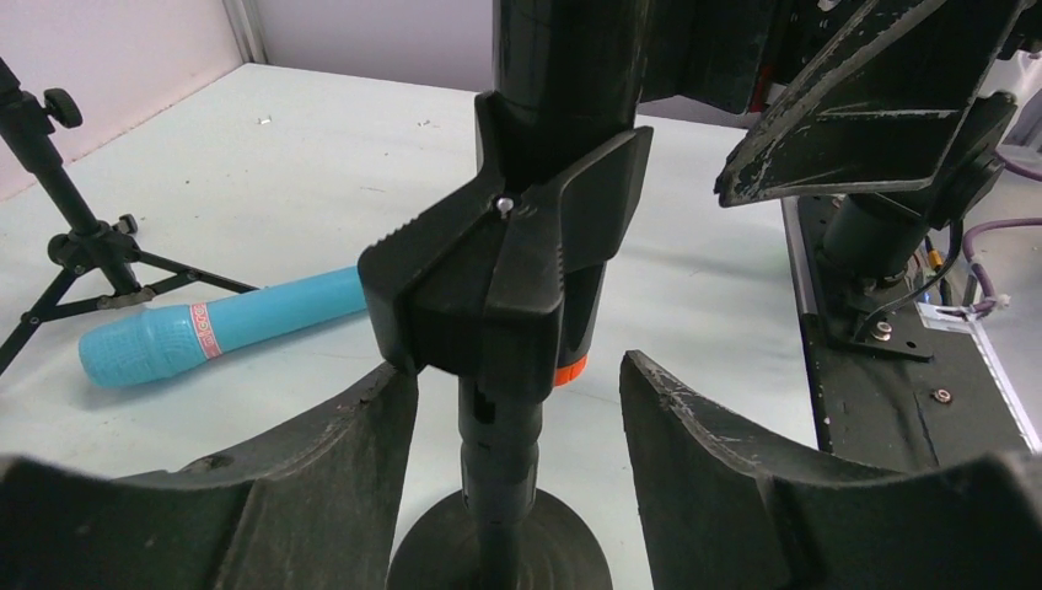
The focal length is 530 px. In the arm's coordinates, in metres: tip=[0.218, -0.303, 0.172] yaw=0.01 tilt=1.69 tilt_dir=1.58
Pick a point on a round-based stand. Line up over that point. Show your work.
Round-based stand: at (562, 556)
Spot straight below the gripper: (519, 363)
Offset right in the picture ≈ 0.021 m
Offset up in the picture ≈ 0.007 m (measured parallel to the ground, though from here the point appears below the landing spot)
Picture right, in the arm's axes = (cos(yaw), sin(yaw)) = (cos(0.01), sin(0.01)) = (1.000, 0.010)
Picture up, in the arm's axes = (-sin(yaw), cos(yaw)) = (-0.010, 1.000)
Move = offset right · picture right + offset up · picture up = 0.021 · (1.000, 0.010) + 0.007 · (-0.010, 1.000) = (0.021, 0.007) m
Goal = tip + move = (0.218, -0.303) + (0.021, 0.007) = (0.239, -0.296) m
Distance to move = √(0.021² + 0.007²) = 0.022 m
Lined up already (within 0.02 m)? 0.022 ≥ 0.02, so no
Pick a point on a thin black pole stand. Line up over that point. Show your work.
Thin black pole stand: at (96, 246)
Spot straight below the gripper: (519, 363)
Offset right in the picture ≈ -0.277 m
Offset up in the picture ≈ 0.178 m
Picture right, in the arm's axes = (cos(yaw), sin(yaw)) = (cos(0.01), sin(0.01)) = (1.000, 0.010)
Picture up, in the arm's axes = (-sin(yaw), cos(yaw)) = (-0.010, 1.000)
Move = offset right · picture right + offset up · picture up = -0.277 · (1.000, 0.010) + 0.178 · (-0.010, 1.000) = (-0.279, 0.175) m
Goal = tip + move = (0.218, -0.303) + (-0.279, 0.175) = (-0.061, -0.128) m
Distance to move = √((-0.279)² + 0.175²) = 0.329 m
Lined up already (within 0.02 m)? 0.329 ≥ 0.02, so no
